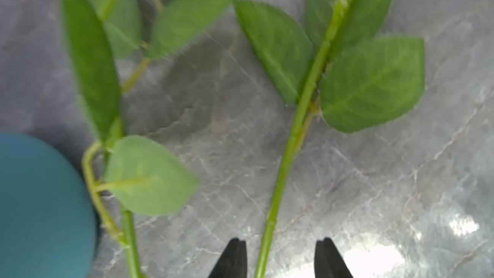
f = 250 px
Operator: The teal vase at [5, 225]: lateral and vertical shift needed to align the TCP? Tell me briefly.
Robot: Move 11 cm to the left and 1 cm up.
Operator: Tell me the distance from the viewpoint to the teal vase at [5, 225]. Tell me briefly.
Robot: Maybe 10 cm.
